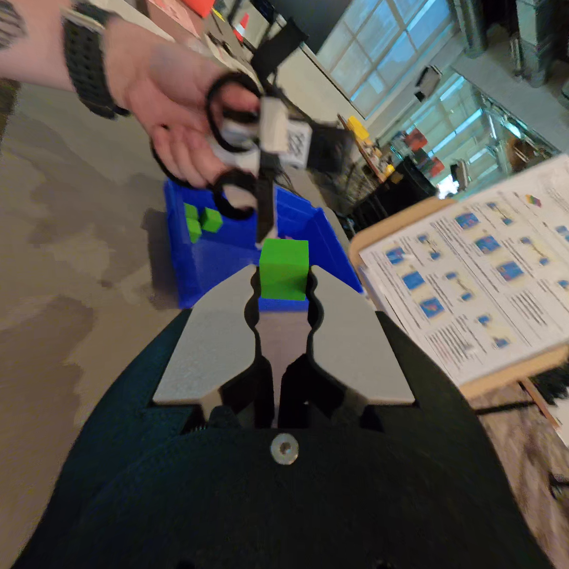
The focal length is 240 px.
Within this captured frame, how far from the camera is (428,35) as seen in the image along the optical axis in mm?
4652

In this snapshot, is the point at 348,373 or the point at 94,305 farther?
the point at 94,305

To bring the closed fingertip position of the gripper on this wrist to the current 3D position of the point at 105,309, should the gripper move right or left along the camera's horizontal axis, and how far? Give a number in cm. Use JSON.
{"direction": "left", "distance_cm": 18.6}

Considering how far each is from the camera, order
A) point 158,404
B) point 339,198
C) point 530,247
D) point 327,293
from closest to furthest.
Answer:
point 158,404, point 327,293, point 530,247, point 339,198

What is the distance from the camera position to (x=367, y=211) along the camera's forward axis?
2.228 meters

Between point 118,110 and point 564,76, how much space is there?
6.192 m

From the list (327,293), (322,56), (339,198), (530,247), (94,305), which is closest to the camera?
(327,293)

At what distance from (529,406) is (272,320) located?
251.1cm

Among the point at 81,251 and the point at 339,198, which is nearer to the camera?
the point at 81,251

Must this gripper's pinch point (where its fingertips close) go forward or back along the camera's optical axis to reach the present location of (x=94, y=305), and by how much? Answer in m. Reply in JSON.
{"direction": "forward", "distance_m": 0.099}

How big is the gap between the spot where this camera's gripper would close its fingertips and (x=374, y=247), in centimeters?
38.6

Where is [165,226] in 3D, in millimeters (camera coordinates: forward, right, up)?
(352, -176, 85)

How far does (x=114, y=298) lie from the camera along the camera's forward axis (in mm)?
260

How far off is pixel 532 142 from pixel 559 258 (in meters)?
5.987

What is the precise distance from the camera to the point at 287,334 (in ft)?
1.298

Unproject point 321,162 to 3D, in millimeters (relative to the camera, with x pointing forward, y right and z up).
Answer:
(261, 40, 133)

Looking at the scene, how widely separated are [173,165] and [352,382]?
232mm

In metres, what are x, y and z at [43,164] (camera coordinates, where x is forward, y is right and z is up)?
(0.286, -0.289, 0.145)

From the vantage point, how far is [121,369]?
23.1 cm

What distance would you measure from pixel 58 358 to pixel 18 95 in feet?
1.184

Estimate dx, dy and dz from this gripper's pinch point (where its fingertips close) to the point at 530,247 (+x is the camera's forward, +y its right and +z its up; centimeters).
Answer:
(27.8, 43.5, 5.8)

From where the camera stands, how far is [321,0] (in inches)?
104.38

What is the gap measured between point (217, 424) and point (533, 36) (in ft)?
18.101

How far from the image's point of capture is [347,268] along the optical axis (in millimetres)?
447

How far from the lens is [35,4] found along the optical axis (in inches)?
7.23

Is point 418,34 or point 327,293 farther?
point 418,34

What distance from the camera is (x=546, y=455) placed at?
3375 mm
